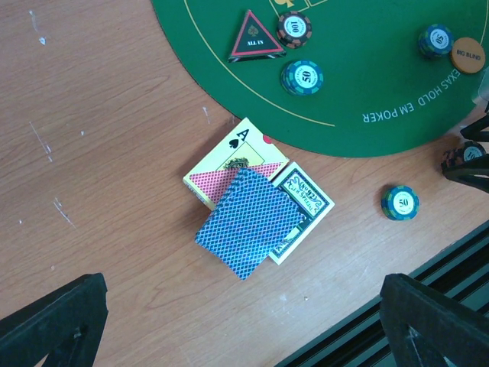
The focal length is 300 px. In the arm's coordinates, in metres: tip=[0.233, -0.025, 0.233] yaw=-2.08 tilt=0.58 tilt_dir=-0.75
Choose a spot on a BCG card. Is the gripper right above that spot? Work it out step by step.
BCG card: pixel (245, 147)
Going straight down, the gripper lands at: (213, 246)
Gap right in the picture ≈ 0.033 m
Gap up in the picture ≈ 0.100 m
Picture right, in the arm's axes = (cos(yaw), sin(yaw)) = (cos(-2.08), sin(-2.08)) = (-0.487, -0.873)
Picture up, in the arm's axes = (-sin(yaw), cos(yaw)) = (0.873, -0.487)
Move = gap right × picture right + gap up × picture up = 0.033 × (-0.487, -0.873) + 0.100 × (0.873, -0.487) = (0.071, -0.078) m
New position = tip + move = (0.233, -0.025) + (0.071, -0.078) = (0.304, -0.103) m
Length of the move = √(0.071² + (-0.078)²) = 0.105 m
Lined up (within 0.02 m)? 0.105 ≥ 0.02, so no
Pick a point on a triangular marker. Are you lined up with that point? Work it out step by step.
Triangular marker: pixel (255, 43)
Going straight down, the gripper lands at: (213, 246)
Gap right in the picture ≈ 0.045 m
Gap up in the picture ≈ 0.221 m
Picture right, in the arm's axes = (cos(yaw), sin(yaw)) = (cos(-2.08), sin(-2.08)) = (-0.487, -0.873)
Picture up, in the arm's axes = (-sin(yaw), cos(yaw)) = (0.873, -0.487)
Move = gap right × picture right + gap up × picture up = 0.045 × (-0.487, -0.873) + 0.221 × (0.873, -0.487) = (0.171, -0.147) m
New position = tip + move = (0.233, -0.025) + (0.171, -0.147) = (0.404, -0.172) m
Length of the move = √(0.171² + (-0.147)²) = 0.225 m
Lined up (within 0.02 m)? 0.225 ≥ 0.02, so no
